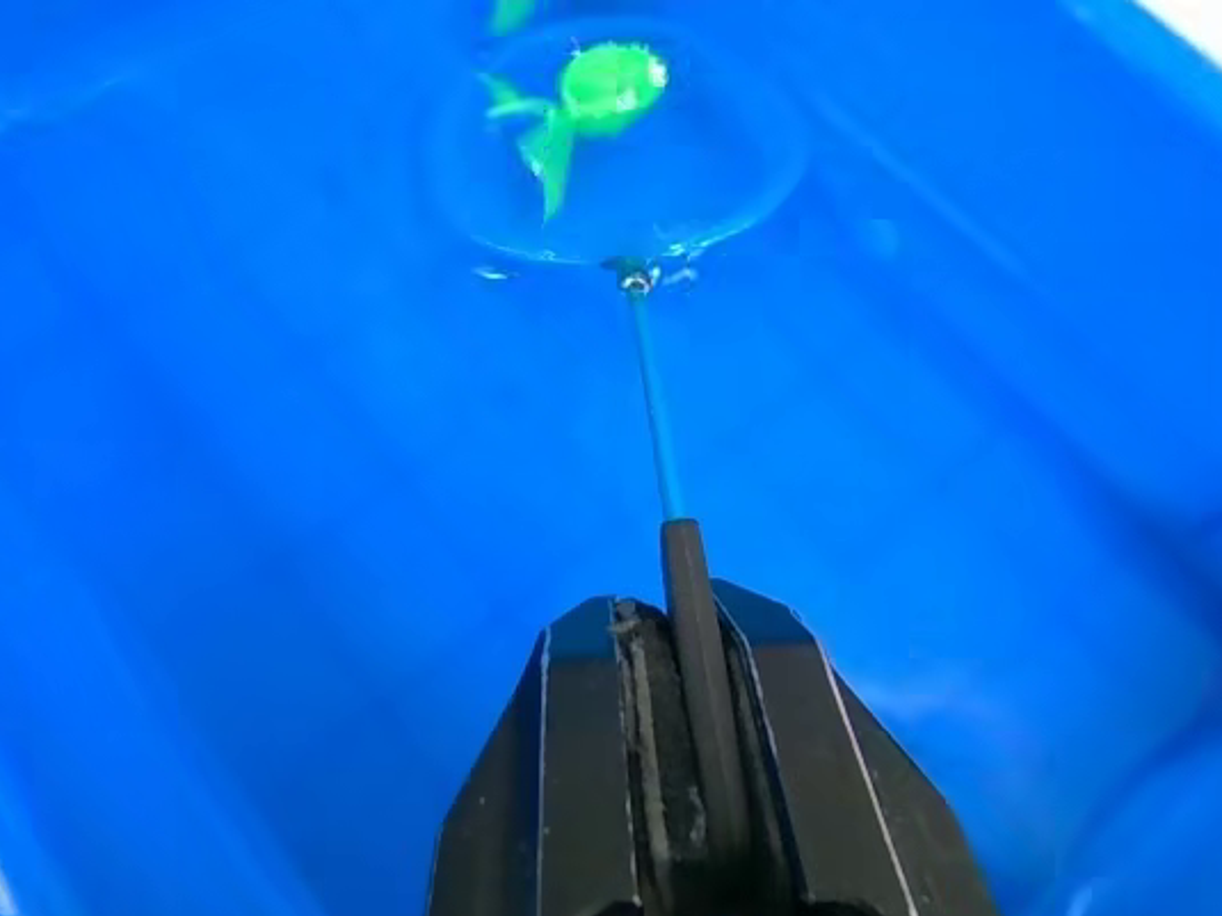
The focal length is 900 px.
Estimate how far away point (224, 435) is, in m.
0.174
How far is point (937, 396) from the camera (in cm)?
18.2
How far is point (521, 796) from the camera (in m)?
0.061
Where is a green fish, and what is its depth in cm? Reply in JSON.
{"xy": [613, 81], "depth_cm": 18.6}
